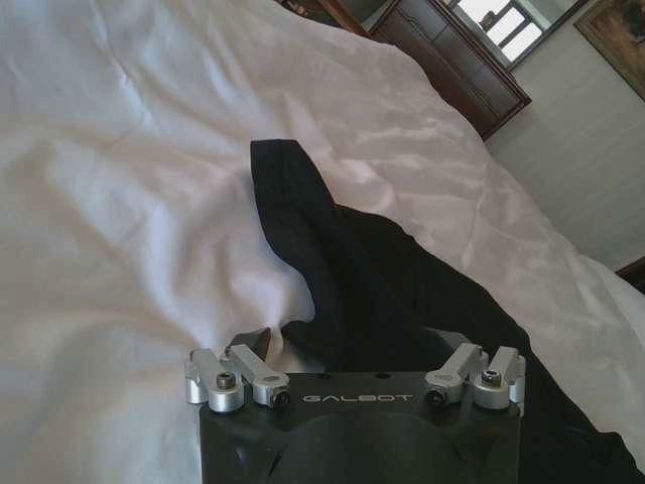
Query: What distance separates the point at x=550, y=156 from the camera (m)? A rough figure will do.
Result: Close to 3.11 meters.
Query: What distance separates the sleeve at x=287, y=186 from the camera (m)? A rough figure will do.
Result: Close to 0.28 meters.
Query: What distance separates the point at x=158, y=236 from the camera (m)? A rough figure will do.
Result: Close to 0.21 meters.
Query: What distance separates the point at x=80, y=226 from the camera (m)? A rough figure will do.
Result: Close to 0.18 meters.
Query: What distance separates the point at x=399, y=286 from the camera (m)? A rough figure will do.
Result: Close to 0.34 meters.
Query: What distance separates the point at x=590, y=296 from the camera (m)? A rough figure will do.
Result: Close to 0.93 meters.
